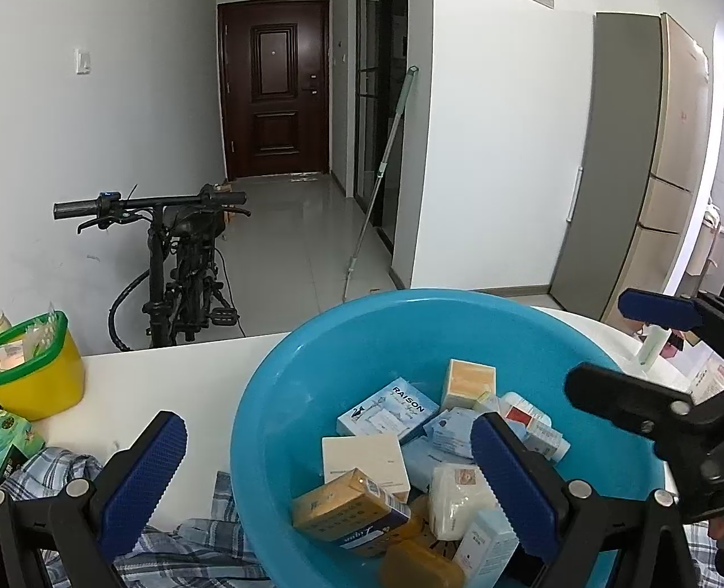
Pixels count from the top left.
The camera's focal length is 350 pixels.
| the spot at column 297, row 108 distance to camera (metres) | 3.443 |
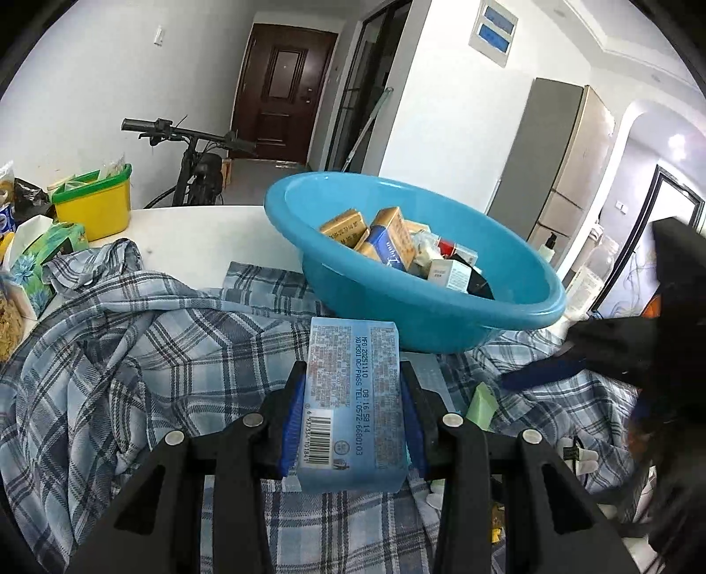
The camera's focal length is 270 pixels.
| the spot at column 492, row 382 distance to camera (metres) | 0.233 |
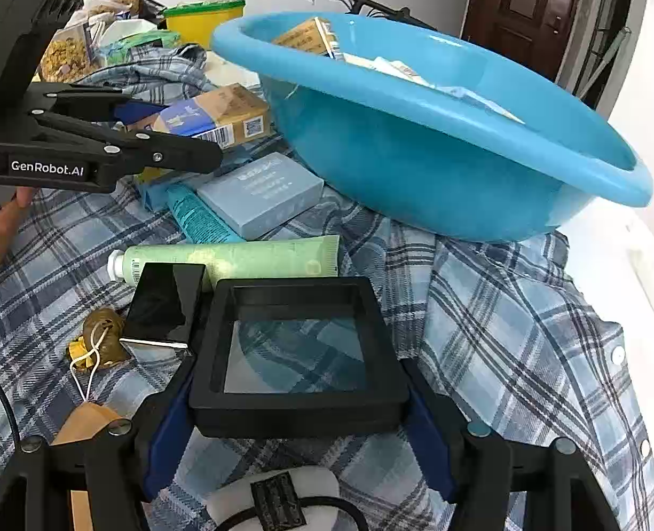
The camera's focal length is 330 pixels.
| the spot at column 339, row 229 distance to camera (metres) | 0.194 |
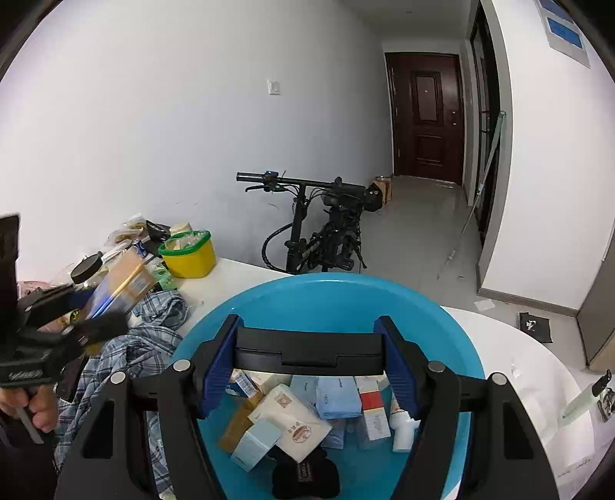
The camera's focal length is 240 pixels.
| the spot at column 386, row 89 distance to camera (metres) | 2.815 |
